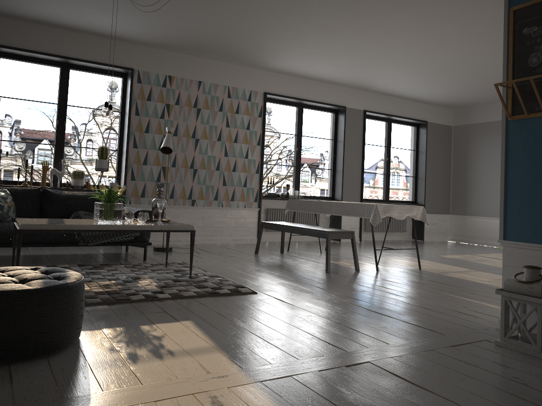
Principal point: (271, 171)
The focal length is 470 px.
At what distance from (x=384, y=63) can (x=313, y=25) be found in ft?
6.37

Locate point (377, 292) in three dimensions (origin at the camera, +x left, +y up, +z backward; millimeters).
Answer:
(-950, -1090, -4192)

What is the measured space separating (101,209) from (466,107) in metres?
8.75

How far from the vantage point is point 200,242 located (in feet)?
24.6

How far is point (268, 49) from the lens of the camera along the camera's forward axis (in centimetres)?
700

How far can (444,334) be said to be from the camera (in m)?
2.94

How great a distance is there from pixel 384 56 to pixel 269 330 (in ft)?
17.3

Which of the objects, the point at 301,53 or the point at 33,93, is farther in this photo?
the point at 33,93

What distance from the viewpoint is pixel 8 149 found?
33.2m

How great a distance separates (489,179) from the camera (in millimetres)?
9862

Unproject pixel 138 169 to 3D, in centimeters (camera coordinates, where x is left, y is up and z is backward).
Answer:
(198, 2, -704)

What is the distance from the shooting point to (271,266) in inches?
216

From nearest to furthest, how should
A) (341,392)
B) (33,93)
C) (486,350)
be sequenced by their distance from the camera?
(341,392)
(486,350)
(33,93)

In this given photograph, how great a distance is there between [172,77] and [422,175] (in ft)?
19.3

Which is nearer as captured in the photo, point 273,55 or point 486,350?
point 486,350

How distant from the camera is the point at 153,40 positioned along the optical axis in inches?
268

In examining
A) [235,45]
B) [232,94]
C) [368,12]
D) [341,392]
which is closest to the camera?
[341,392]

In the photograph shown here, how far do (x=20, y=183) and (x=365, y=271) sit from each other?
4726 mm

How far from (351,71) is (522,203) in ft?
17.3

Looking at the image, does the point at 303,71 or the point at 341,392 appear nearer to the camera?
the point at 341,392

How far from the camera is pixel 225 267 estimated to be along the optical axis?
5.23m

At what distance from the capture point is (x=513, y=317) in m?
2.74

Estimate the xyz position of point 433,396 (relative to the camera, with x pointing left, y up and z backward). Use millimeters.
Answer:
(-691, -961, -1995)
